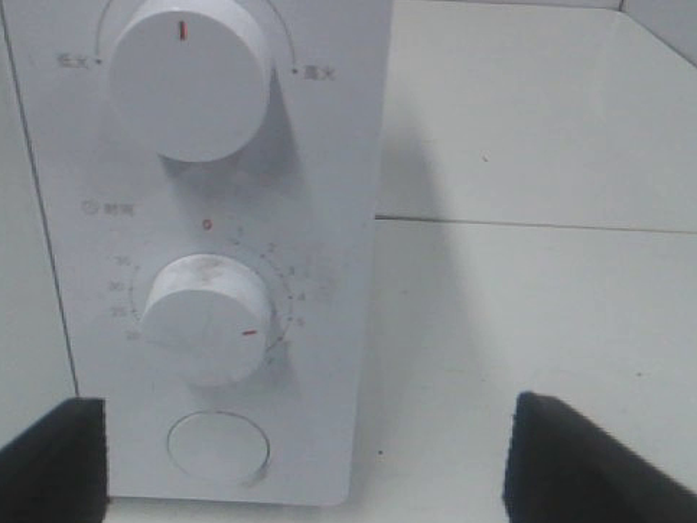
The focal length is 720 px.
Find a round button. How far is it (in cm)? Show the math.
Location: (192, 65)
Edges: (113, 51), (268, 96)
Apparent size = √((268 − 113)² + (96 − 51)²) = 161 px
True size ≈ 3.6 cm
Depth = focal length × true size ÷ apparent size = 720 × 3.6 ÷ 161 = 16.1 cm
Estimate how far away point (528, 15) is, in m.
0.940
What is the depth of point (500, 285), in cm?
42.9
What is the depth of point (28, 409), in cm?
24.7
